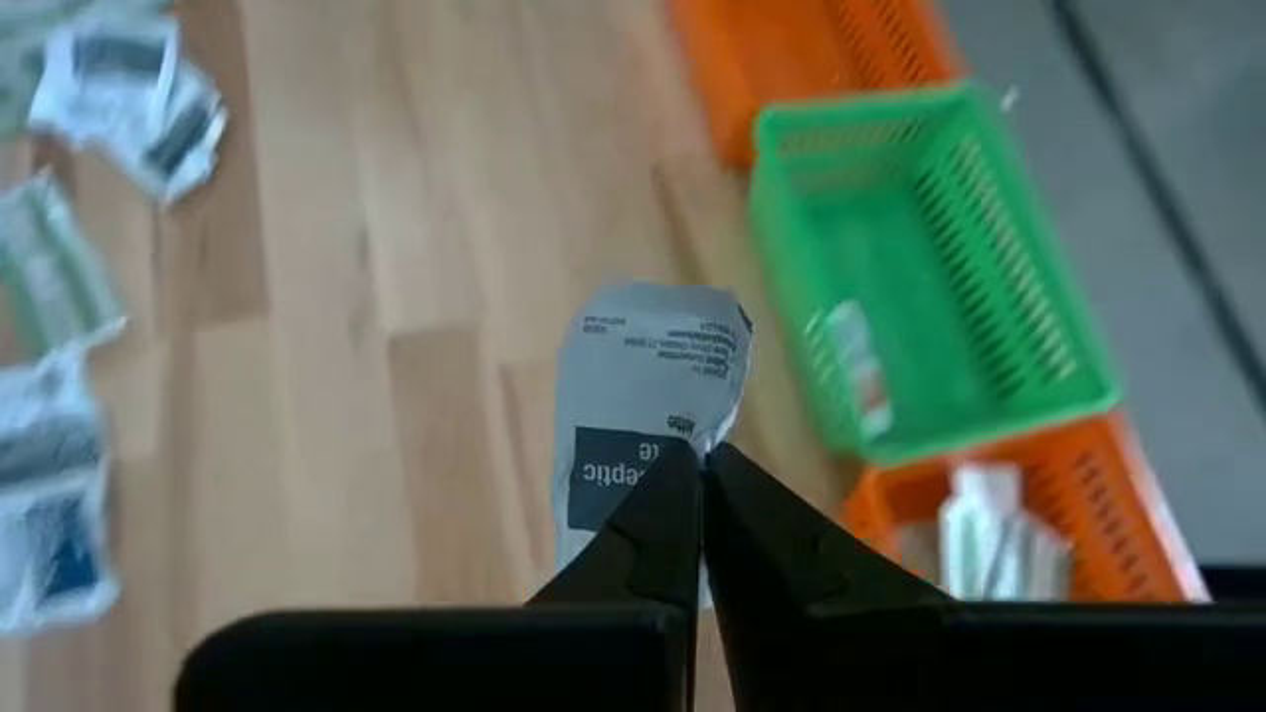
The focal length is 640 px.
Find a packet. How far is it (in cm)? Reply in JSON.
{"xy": [657, 345], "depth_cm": 11.2}
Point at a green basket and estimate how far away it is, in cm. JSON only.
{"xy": [946, 349], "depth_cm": 30.8}
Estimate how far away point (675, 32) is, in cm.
34.8
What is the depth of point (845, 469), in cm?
28.4
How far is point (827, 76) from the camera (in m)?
0.35
